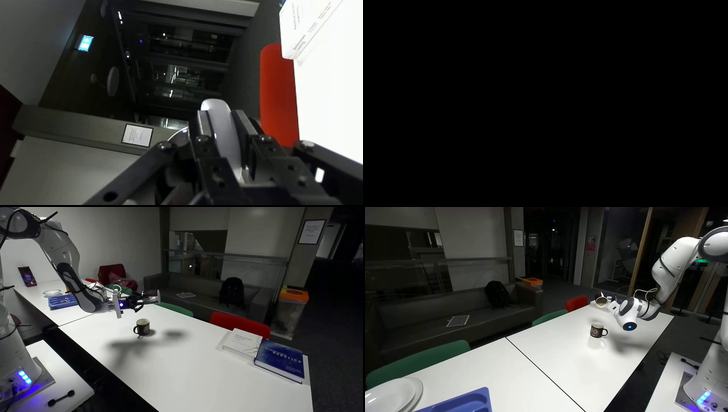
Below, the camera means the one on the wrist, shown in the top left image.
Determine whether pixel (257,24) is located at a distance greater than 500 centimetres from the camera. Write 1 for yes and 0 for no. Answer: 0
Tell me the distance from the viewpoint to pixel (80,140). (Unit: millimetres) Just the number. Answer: 2643
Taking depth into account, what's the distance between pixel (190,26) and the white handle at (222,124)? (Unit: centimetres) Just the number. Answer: 470.5
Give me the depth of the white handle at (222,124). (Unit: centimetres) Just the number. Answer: 15.4
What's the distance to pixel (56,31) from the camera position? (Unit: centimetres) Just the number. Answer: 302.0
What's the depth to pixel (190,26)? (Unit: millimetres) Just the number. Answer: 4630
